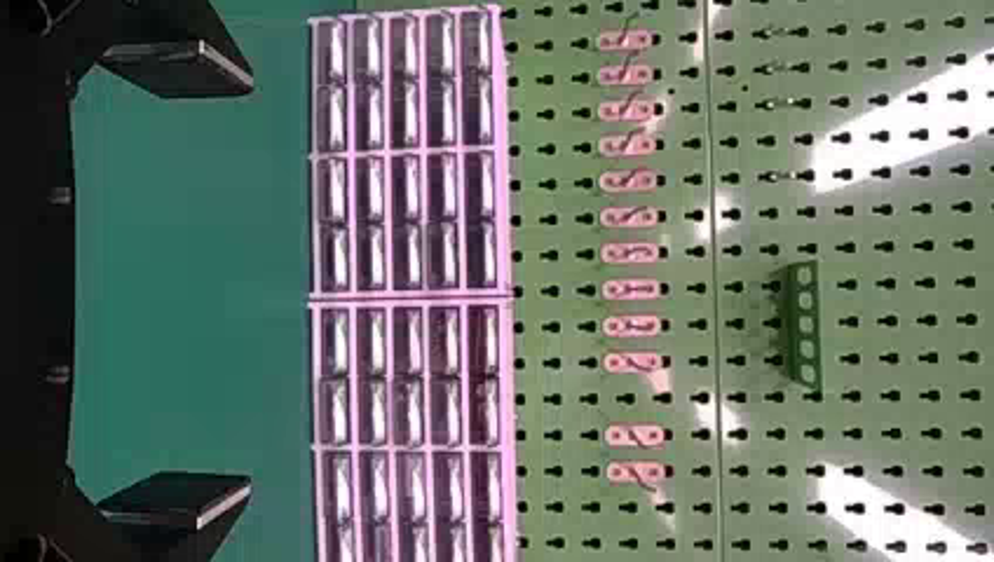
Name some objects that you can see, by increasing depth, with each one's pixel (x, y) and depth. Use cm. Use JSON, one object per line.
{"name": "pink storage rack", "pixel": [411, 310], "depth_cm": 56.5}
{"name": "green metal pegboard", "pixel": [826, 197], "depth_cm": 67.8}
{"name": "pink plastic hook", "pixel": [645, 474], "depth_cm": 68.7}
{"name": "pink plastic hook", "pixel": [643, 436], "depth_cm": 68.9}
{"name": "pink plastic hook", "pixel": [634, 361], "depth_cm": 69.2}
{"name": "pink plastic hook", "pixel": [615, 326], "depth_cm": 69.7}
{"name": "pink plastic hook", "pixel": [617, 289], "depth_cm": 69.8}
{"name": "pink plastic hook", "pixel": [613, 254], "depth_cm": 70.0}
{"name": "pink plastic hook", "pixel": [629, 181], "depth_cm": 70.0}
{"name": "pink plastic hook", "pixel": [617, 216], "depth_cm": 70.0}
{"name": "pink plastic hook", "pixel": [636, 144], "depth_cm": 70.1}
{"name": "pink plastic hook", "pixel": [629, 108], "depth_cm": 70.2}
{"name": "pink plastic hook", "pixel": [631, 73], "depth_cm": 70.3}
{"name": "pink plastic hook", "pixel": [610, 40], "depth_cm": 70.7}

